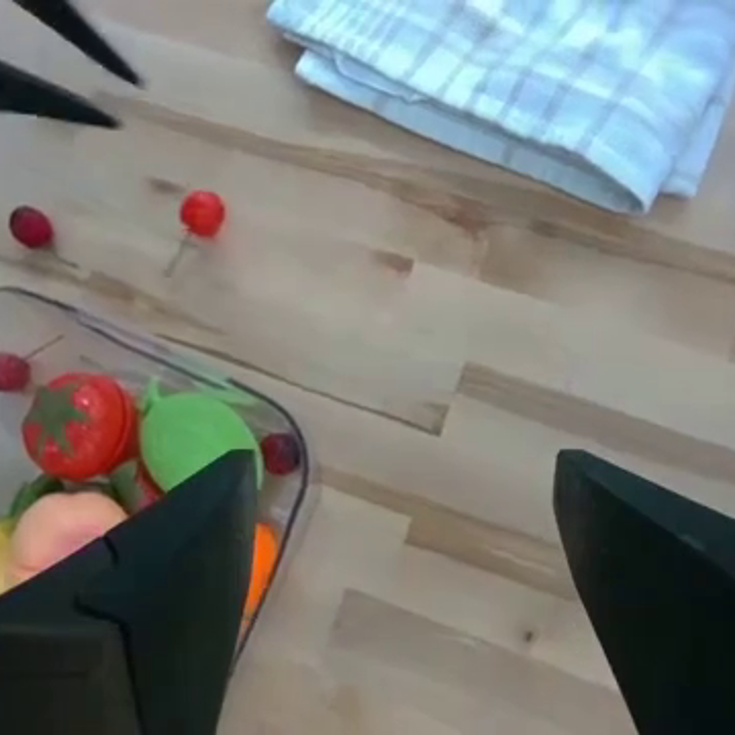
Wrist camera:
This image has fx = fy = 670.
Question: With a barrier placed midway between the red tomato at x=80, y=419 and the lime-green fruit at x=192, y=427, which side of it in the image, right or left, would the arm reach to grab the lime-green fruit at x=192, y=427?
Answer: right

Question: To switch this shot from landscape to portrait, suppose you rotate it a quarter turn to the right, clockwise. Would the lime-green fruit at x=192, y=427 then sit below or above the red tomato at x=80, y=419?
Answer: below

